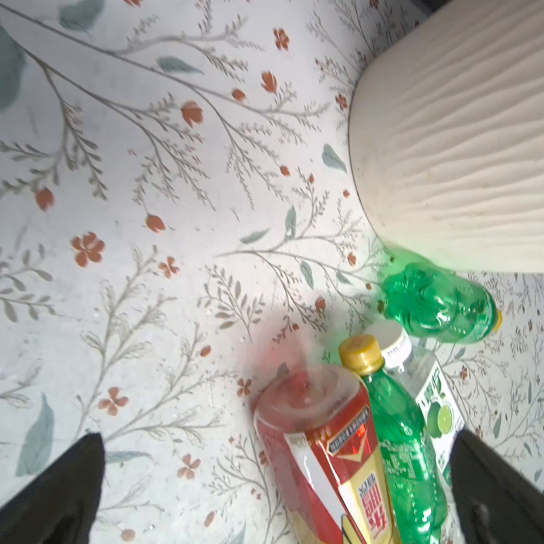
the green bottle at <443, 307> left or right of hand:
right
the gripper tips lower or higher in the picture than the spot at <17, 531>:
higher
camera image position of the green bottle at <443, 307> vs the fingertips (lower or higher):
higher
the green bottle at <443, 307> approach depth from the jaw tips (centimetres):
17.6
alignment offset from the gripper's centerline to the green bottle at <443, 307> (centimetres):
right by 14.2 / down by 8.0
